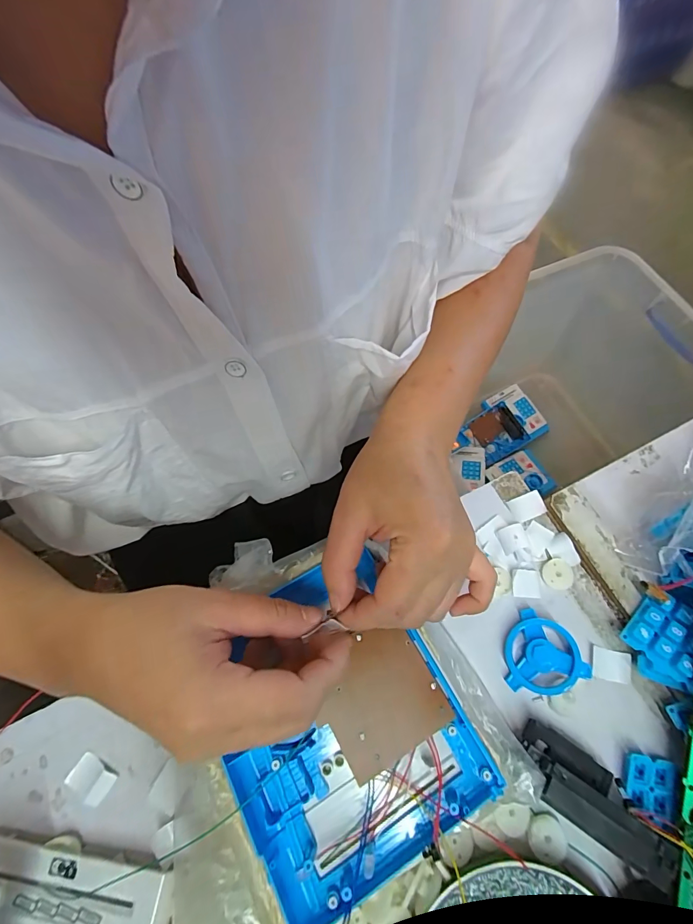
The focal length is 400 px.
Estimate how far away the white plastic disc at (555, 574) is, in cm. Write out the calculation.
Edge pixels: (540, 574), (574, 574)
True size ≈ 2.6 cm
Size in the image = 574 - 540 = 34 px
Distance = focal length · true size / size in the image = 400 · 2.6 / 34 = 30.6 cm
